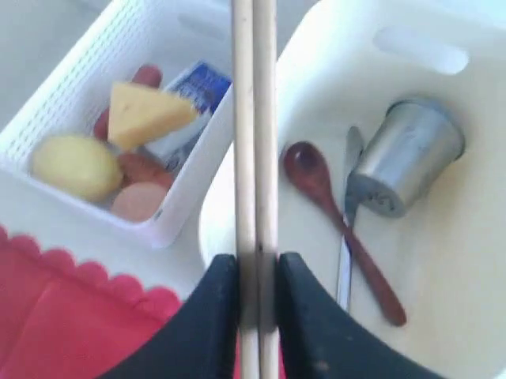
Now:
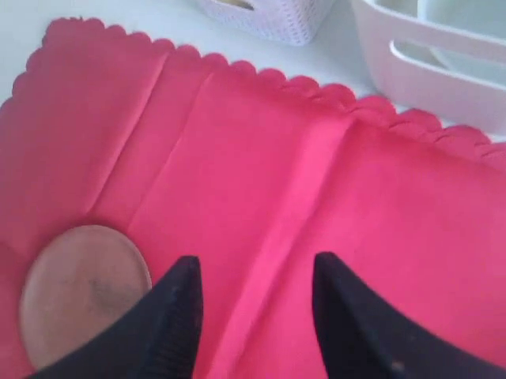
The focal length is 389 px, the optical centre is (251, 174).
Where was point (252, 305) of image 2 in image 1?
out of view
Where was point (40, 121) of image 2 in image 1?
out of view
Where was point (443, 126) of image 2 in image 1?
hidden
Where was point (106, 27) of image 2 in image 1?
out of view
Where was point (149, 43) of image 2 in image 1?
out of view
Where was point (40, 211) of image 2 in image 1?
out of view
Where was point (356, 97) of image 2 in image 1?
hidden
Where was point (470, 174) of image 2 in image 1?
out of view
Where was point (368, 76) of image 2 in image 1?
hidden
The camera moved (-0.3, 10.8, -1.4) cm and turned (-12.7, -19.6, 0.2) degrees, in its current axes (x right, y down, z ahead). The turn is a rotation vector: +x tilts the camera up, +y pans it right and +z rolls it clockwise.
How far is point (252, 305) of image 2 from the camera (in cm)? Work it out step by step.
In image 1: out of view, so can't triangulate
Estimated depth: about 33.1 cm
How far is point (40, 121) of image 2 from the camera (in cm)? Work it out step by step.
In image 1: out of view, so can't triangulate
Estimated depth: about 46.4 cm
